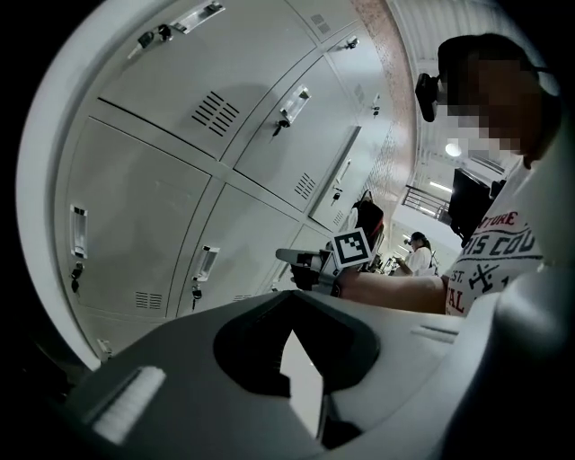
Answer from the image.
Looking at this photo, what's the depth of the open door seen at (329, 205)?
Answer: 50.1 centimetres
Looking at this photo, what's the depth of point (263, 104)?
Answer: 22.0 centimetres
Looking at this photo, what's the depth of point (318, 180)?
Answer: 42.1 centimetres
Looking at this photo, what's the depth of point (347, 244)?
Answer: 23.0 centimetres
Looking at this photo, what's the depth of point (271, 227)?
Answer: 38.5 centimetres
Looking at this photo, what's the depth of point (235, 197)?
Answer: 28.1 centimetres
Tell me how far into the scene point (305, 141) sits, measured from the camera.
Answer: 32.3 centimetres
How far is the open door seen at (329, 205) away from point (255, 120)?
Answer: 37.5 centimetres
